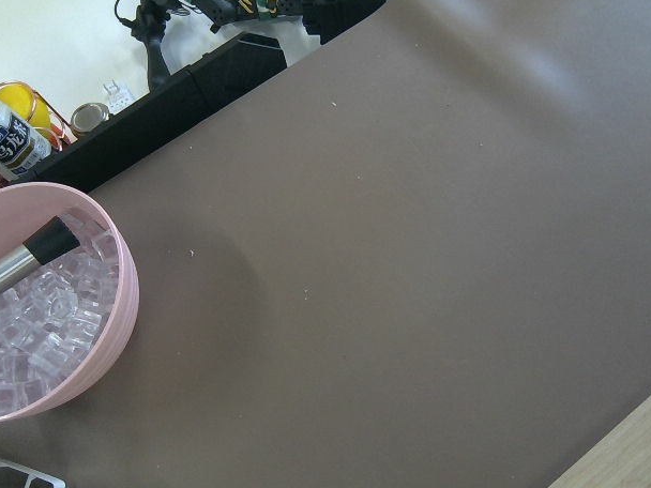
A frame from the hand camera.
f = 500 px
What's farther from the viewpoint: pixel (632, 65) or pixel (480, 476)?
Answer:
pixel (632, 65)
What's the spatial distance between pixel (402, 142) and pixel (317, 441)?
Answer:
29.7 centimetres
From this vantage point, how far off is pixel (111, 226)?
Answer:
39.5 centimetres
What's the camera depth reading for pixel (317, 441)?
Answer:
40.6 centimetres
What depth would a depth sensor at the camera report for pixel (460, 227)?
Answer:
46.6 centimetres
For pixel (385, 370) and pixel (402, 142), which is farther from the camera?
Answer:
pixel (402, 142)
